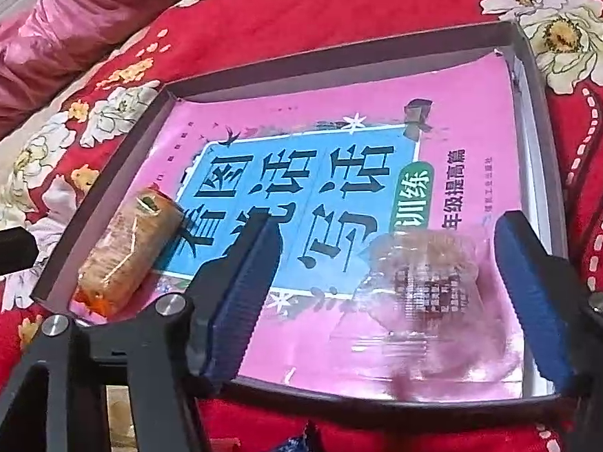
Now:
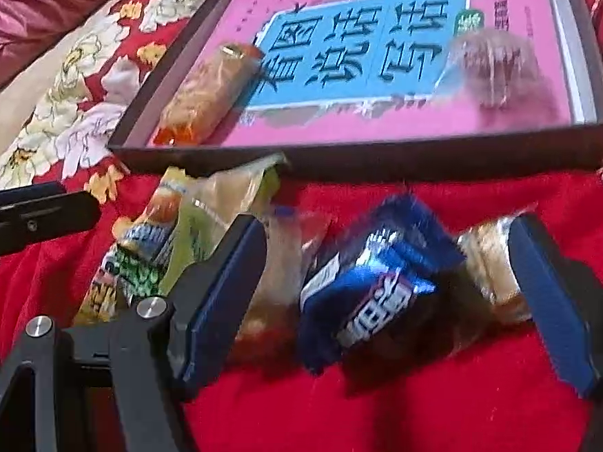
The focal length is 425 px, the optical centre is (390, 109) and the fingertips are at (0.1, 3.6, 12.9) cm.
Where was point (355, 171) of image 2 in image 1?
[264, 393]
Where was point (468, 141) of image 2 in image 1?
[384, 407]
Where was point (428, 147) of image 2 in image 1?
[336, 403]
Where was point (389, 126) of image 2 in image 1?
[302, 337]
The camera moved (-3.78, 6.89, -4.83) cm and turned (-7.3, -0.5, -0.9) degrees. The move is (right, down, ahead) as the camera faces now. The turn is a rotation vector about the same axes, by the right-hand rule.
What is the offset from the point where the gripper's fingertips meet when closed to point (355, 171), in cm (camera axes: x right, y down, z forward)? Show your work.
Match in image 1: (264, 393)
Lens distortion: too large to triangulate
Estimated depth ≈ 19.7 cm
Right of the camera = (x - centre x) * depth / focal length = (355 - 390) * 19.7 / 425 = -1.6 cm
Down from the camera = (y - centre y) * depth / focal length = (171 - 109) * 19.7 / 425 = 2.9 cm
Offset = (right, down, depth) - fingertips = (-1.6, 2.9, 19.7) - (0.1, 3.6, 12.9) = (-1.7, -0.7, 6.8) cm
If I closed now, would that point be between the fingertips? no
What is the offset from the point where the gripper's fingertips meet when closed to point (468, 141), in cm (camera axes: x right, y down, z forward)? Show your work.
Match in image 1: (384, 407)
Lens distortion: too large to triangulate
Estimated depth ≈ 17.3 cm
Right of the camera = (x - centre x) * depth / focal length = (468 - 390) * 17.3 / 425 = 3.2 cm
Down from the camera = (y - centre y) * depth / focal length = (141 - 109) * 17.3 / 425 = 1.3 cm
Offset = (right, down, depth) - fingertips = (3.2, 1.3, 17.3) - (0.1, 3.6, 12.9) = (3.1, -2.3, 4.4) cm
If I closed now, would that point be between the fingertips? no
